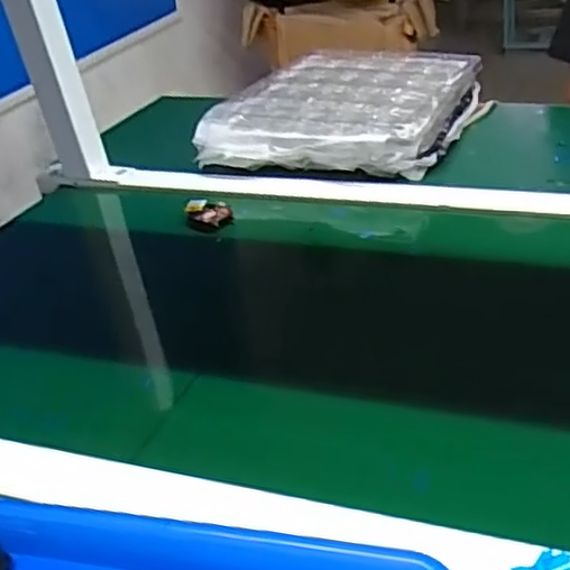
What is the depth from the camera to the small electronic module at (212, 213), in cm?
77.8
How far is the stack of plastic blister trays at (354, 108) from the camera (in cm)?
91.8
